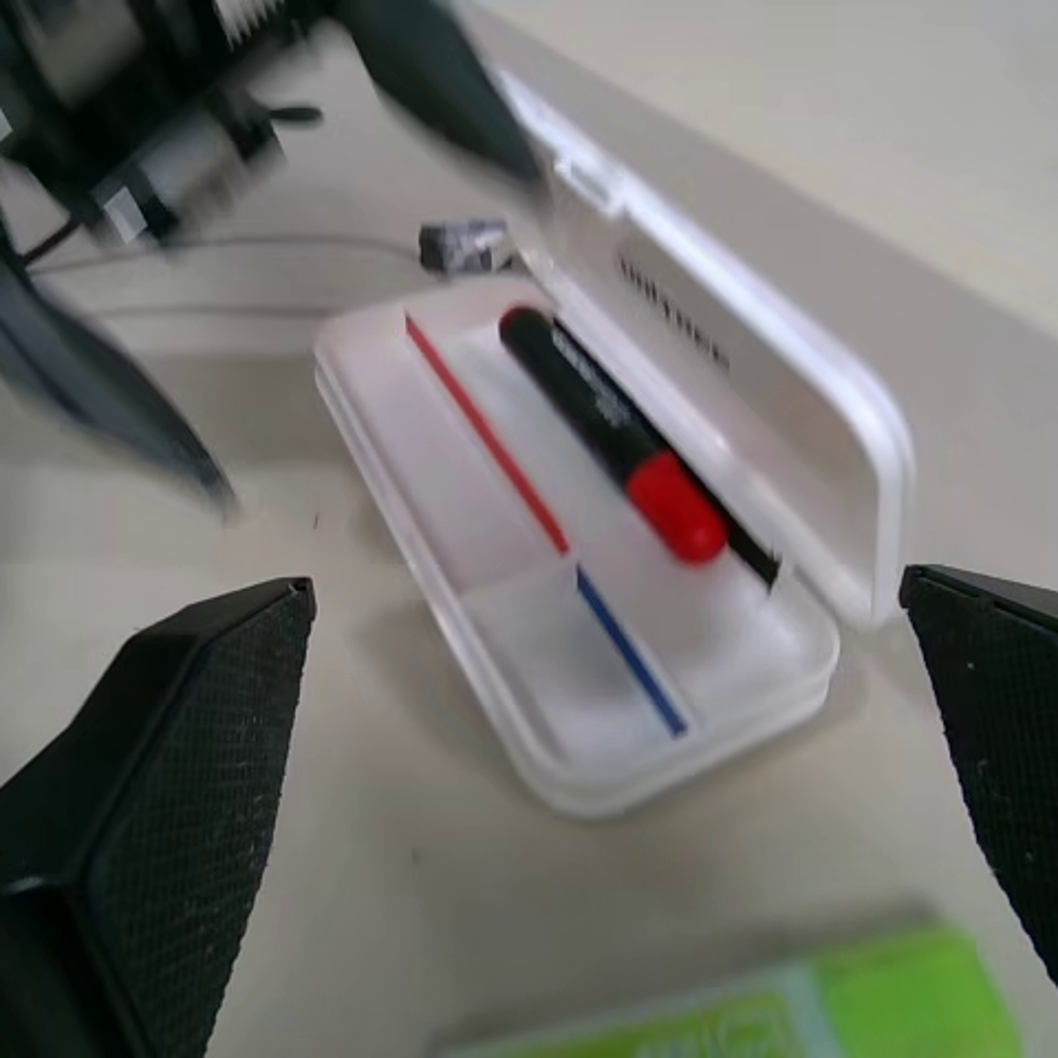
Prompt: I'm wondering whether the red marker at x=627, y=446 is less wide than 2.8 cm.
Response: Yep.

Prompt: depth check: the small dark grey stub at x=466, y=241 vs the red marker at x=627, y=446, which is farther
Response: small dark grey stub

